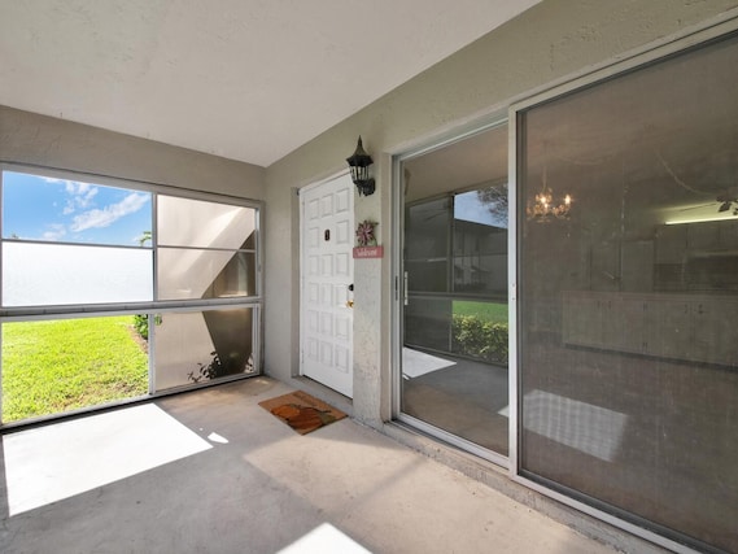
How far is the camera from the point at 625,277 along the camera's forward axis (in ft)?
5.12

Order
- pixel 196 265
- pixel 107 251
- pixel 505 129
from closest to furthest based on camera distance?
1. pixel 505 129
2. pixel 107 251
3. pixel 196 265

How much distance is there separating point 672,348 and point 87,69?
12.6ft

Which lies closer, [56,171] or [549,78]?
[549,78]

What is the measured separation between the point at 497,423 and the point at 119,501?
8.47 feet

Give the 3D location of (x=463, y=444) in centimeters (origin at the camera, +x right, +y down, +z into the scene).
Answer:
(67, 119, 224)

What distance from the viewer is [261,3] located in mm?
1642

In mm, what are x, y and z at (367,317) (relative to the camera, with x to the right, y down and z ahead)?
(-22, 347, 2681)

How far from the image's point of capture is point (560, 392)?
5.76 ft

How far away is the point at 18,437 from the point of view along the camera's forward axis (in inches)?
91.7

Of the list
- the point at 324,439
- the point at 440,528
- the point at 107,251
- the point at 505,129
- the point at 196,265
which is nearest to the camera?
the point at 440,528

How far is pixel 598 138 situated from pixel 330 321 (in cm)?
262

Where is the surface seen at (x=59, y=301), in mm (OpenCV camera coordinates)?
(-2846, 223, 2668)

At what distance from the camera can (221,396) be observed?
3.29 metres

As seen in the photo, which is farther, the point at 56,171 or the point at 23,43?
the point at 56,171

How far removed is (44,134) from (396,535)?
4078 mm

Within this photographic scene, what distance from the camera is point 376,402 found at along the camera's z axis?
2.62m

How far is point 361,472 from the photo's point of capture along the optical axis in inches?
81.4

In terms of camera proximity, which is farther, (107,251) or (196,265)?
(196,265)

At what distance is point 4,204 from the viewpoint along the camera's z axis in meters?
2.45

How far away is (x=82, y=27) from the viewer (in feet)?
5.72

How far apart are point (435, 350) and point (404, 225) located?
1218 mm

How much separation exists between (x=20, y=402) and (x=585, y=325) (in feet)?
15.5
